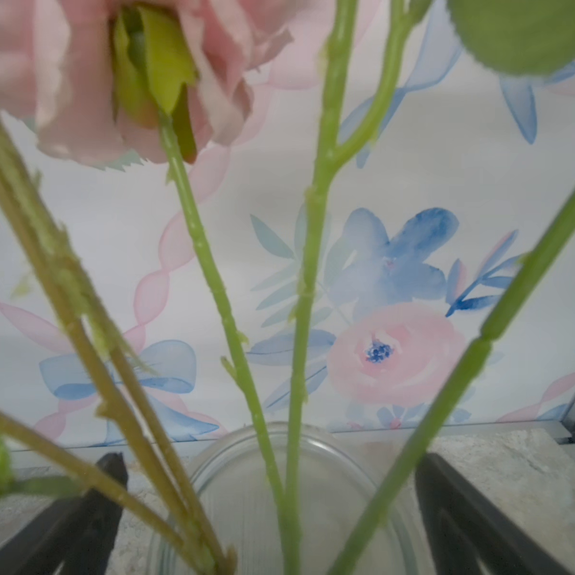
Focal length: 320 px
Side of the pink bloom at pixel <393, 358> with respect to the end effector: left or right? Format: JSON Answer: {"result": "right"}
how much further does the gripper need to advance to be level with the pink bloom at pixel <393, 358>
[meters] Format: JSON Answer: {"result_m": 0.20}
